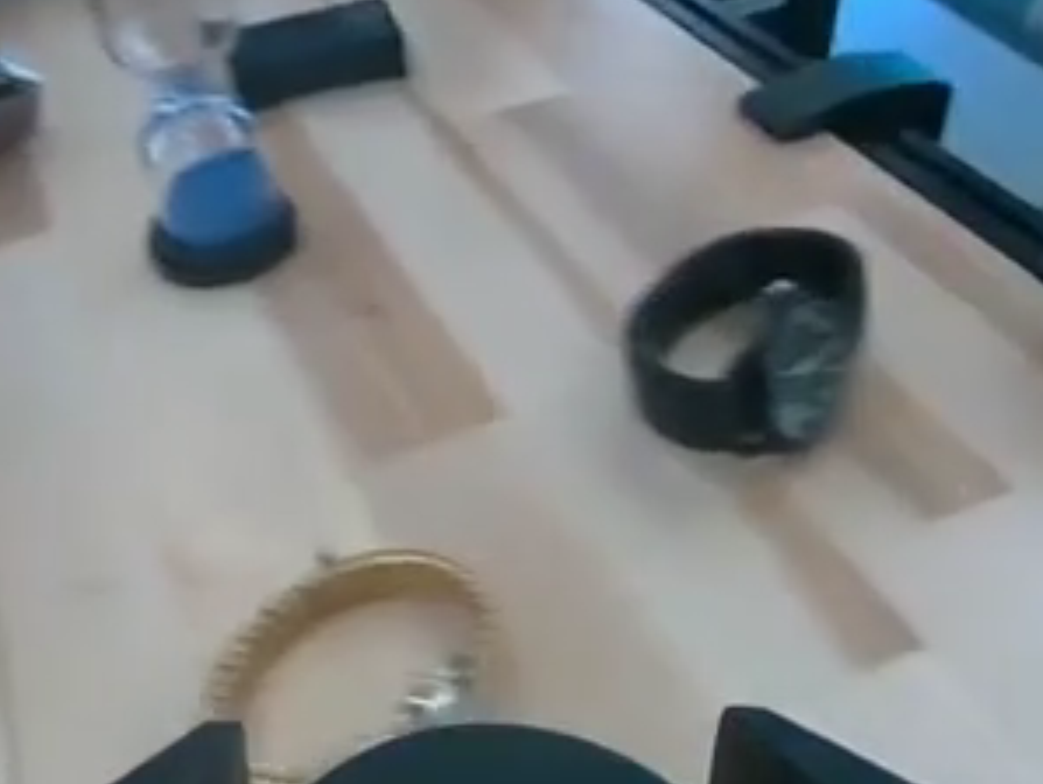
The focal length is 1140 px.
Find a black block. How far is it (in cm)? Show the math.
Location: (309, 54)
Edge pixels: (228, 73), (399, 34)
Size in pixels = √((399 − 228)² + (73 − 34)²) = 175 px
Physical size ≈ 6.2 cm
Distance from the camera = focal length × physical size / size in pixels = 1140 × 6.2 / 175 = 40.4 cm
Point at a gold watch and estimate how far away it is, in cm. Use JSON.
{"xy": [355, 638], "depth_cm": 24.2}
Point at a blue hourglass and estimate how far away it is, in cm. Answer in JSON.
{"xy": [208, 183], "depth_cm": 32.1}
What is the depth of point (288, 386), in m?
0.299
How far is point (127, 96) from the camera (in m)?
0.421
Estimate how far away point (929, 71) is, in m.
0.348
